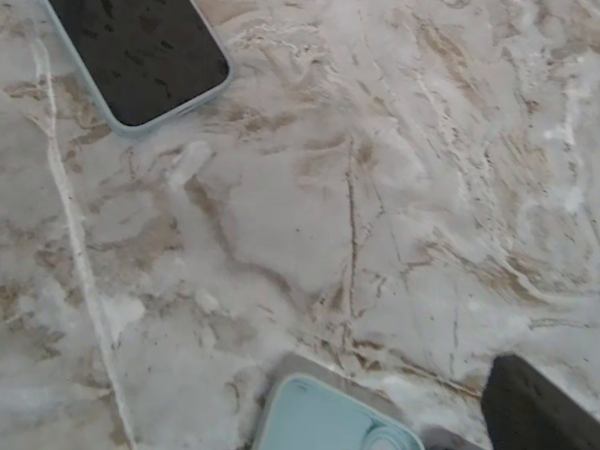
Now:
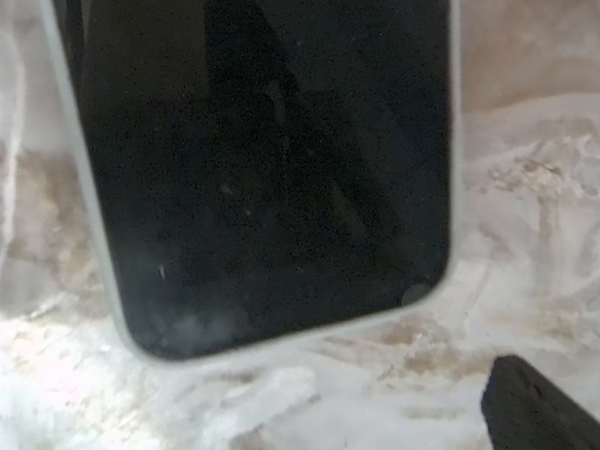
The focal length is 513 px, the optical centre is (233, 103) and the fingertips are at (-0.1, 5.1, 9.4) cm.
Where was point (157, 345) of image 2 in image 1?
[128, 121]
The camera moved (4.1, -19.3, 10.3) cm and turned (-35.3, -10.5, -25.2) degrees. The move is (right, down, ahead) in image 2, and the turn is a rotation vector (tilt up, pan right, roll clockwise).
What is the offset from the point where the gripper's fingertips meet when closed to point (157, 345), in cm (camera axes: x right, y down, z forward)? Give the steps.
In image 1: (128, 121)
Lens distortion: small
Without the rotation = (128, 121) rotated by (35.3, 10.5, 25.2) degrees = (294, -257)
Disparity in y = -257 - 345 = -602 px
Pixels from centre = -257 - 103 = -360 px
Depth = (focal length * move down - pixels from centre * move ahead) / disparity = (513 * (-19.3) - (-360) * 10.3) / (-602) = (-9900.9 - (-3708)) / (-602) = -6192.9 / (-602) = 10.3 cm
Right of the camera ~ -1.5 cm
Down from the camera ~ 4.5 cm
Offset = (right, down, depth) - fingertips = (-1.5, 4.5, 10.3) - (-0.1, 5.1, 9.4) = (-1.4, -0.6, 0.9) cm
Would the fingertips close on that exact spot? maybe
